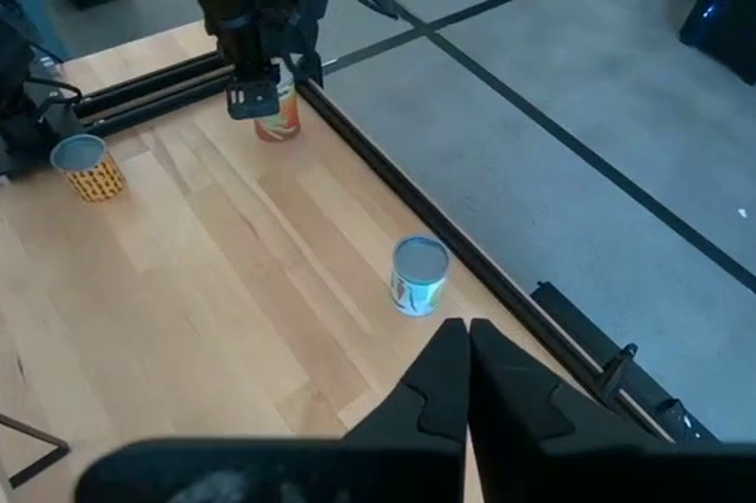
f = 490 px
From the camera's viewpoint, the farther of the thin black strip located at (735, 269) and the white-labelled can located at (421, 256) is the thin black strip.
The white-labelled can located at (421, 256) is roughly 0.058 meters across.
End to end, the white-labelled can located at (421, 256) spans about 0.098 meters.
